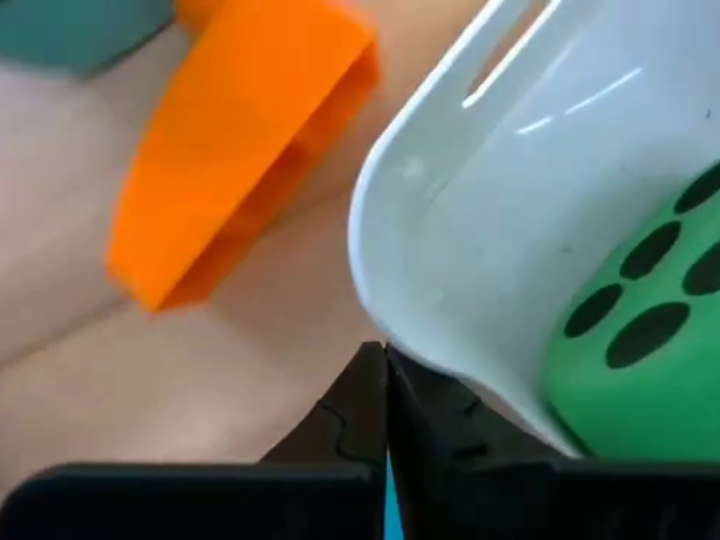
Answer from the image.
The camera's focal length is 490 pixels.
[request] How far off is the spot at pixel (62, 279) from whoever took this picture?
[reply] The spot at pixel (62, 279) sits about 0.166 meters away.
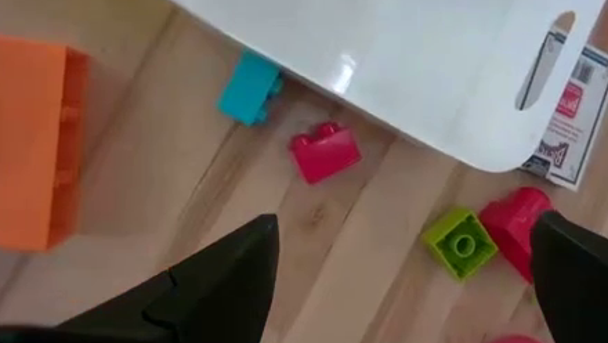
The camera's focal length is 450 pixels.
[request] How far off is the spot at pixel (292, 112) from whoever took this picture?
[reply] The spot at pixel (292, 112) sits about 0.261 meters away.
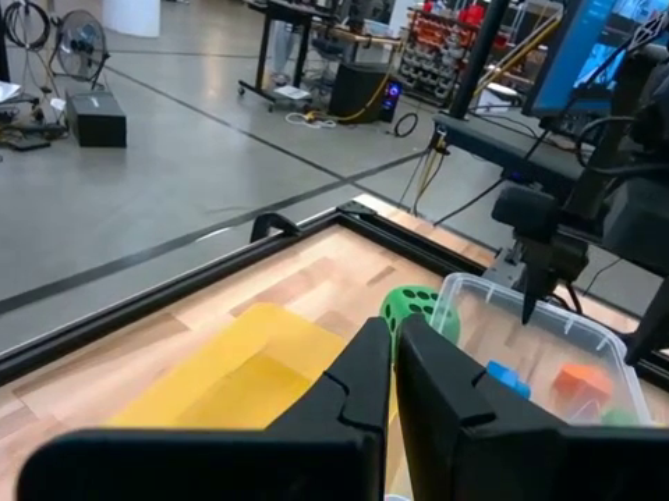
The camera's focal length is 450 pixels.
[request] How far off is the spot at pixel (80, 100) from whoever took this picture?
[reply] The spot at pixel (80, 100) sits about 3.121 meters away.
